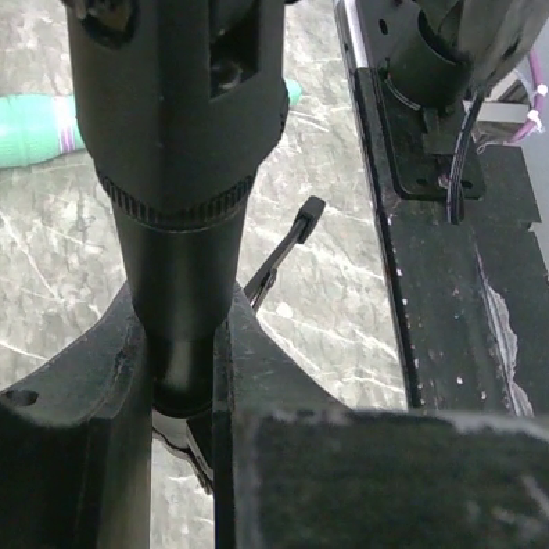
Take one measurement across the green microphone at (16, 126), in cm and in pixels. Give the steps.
Actual span ≈ 4.4 cm
Endpoints: (11, 96), (23, 167)
Span in pixels = √((23 − 11)² + (167 − 96)²) = 72 px
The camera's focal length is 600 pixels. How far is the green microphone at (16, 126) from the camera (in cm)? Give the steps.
Distance from the camera = focal length × actual span / span in pixels = 600 × 4.4 / 72 = 36.7 cm
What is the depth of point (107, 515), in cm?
6.2
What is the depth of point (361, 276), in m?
0.402
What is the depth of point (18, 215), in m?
0.378
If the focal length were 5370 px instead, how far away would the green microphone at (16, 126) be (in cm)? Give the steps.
Distance from the camera = focal length × actual span / span in pixels = 5370 × 4.4 / 72 = 328.2 cm
